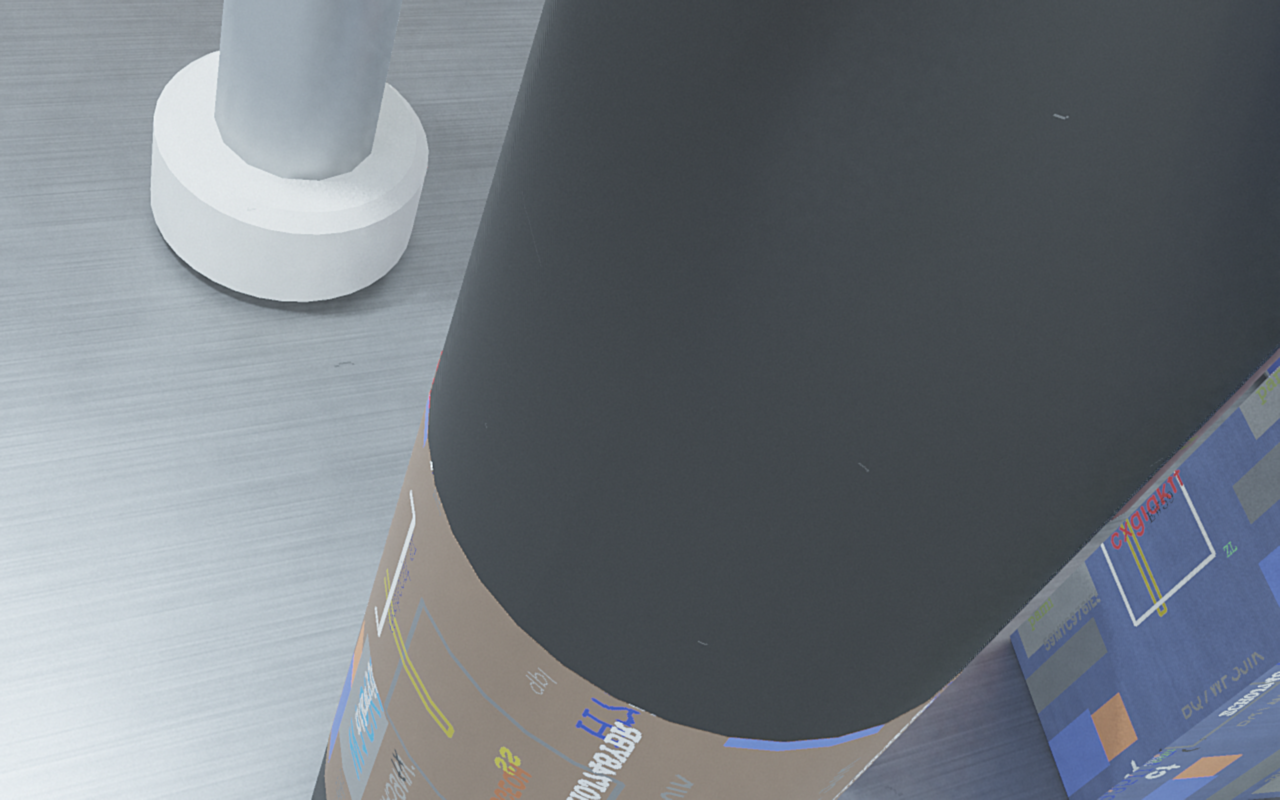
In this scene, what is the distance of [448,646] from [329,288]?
0.21 m

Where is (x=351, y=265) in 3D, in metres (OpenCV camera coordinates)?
(-0.078, -0.036, 0.399)

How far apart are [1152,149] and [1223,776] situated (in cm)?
29.8

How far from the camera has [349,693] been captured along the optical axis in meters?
0.26

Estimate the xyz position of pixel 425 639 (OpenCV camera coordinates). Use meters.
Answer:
(-0.031, 0.034, 0.212)

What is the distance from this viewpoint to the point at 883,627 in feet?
0.54

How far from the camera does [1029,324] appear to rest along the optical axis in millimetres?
127

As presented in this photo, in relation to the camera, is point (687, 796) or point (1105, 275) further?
point (687, 796)

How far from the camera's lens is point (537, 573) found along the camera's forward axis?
178mm

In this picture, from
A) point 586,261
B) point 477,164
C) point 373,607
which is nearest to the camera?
point 586,261

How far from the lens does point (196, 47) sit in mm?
455

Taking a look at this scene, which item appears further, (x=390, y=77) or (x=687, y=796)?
(x=390, y=77)

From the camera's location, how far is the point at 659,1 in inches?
5.20

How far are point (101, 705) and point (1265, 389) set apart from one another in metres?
0.26

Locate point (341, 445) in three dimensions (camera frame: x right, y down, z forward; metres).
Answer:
(-0.077, 0.012, 0.383)

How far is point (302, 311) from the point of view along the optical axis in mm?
406

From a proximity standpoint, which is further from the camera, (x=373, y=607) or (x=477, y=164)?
(x=477, y=164)

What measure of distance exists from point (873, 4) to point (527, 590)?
8.9cm

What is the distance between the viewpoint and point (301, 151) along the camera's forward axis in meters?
0.38

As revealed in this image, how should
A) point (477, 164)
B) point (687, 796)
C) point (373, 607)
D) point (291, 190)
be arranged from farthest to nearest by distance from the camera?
point (477, 164), point (291, 190), point (373, 607), point (687, 796)

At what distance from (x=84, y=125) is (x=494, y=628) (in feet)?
0.95

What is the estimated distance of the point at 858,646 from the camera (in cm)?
16.9
